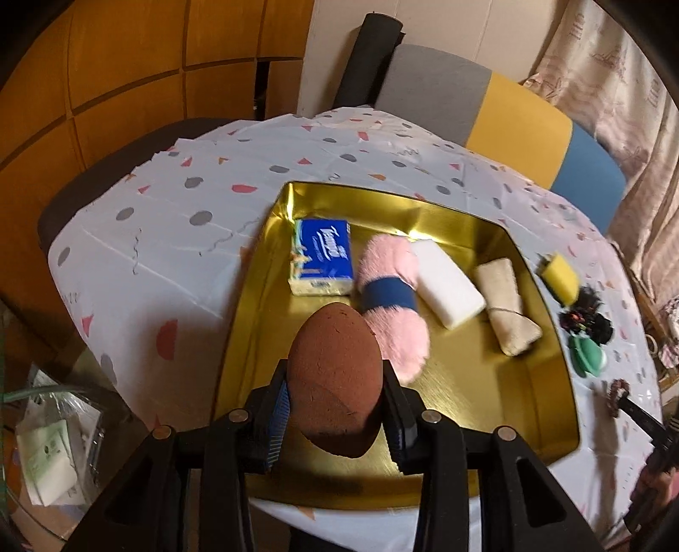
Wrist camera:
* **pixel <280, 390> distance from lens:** 91 mm
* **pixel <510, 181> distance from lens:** 644 mm
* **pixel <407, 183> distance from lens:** 393 mm
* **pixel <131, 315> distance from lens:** 187 mm
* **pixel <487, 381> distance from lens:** 202 mm
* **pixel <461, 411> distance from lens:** 183 mm
